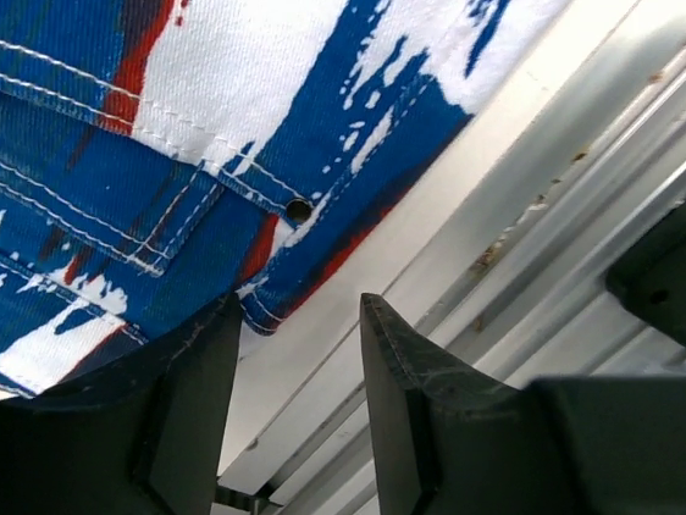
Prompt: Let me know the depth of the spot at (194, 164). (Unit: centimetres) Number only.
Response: 12.3

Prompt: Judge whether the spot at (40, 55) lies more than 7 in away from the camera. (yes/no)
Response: no

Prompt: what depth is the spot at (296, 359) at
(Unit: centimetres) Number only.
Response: 17.5

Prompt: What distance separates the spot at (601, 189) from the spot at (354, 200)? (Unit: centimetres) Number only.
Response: 8.1

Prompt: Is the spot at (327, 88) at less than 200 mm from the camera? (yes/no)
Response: yes

